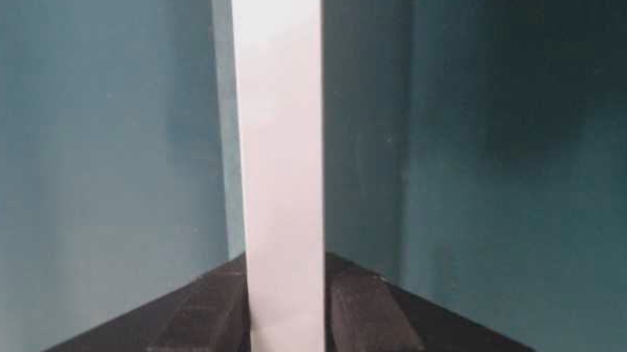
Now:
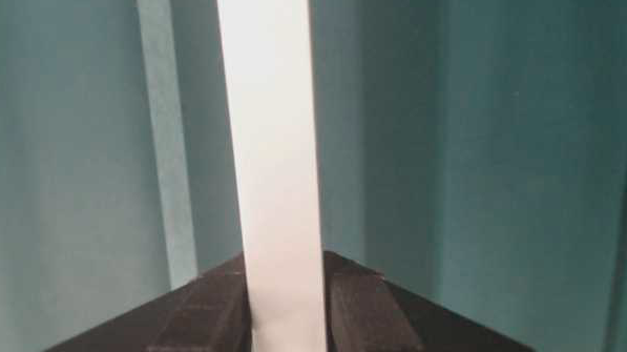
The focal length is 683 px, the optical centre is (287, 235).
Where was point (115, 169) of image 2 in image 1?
[173, 268]
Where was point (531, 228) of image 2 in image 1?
out of view
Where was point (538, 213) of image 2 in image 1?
out of view
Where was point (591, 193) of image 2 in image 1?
out of view
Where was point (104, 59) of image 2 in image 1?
[166, 128]
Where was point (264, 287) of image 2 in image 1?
moved
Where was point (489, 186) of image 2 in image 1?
out of view
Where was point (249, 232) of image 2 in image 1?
moved
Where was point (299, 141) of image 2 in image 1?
moved
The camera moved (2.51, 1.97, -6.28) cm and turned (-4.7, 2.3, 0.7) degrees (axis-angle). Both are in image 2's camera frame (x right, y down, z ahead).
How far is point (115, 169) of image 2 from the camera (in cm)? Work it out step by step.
In image 1: (173, 268)
Lens distortion: small
Corrected for the turn = (173, 268) rotated by (4.7, -2.3, -0.7) degrees = (145, 214)
Parallax in y = 214 - 169 = 45 px
Pixels from centre = 214 - 235 = -21 px
Depth = (focal length · move down - pixels from centre · move ahead) / parallax = (683 · 1.97 - (-21) · (-6.28)) / 45 = (1345.51 - 131.88) / 45 = 1213.63 / 45 = 27.0 cm
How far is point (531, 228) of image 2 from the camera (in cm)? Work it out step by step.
In image 1: out of view, so can't triangulate
Estimated depth ≈ 28.1 cm
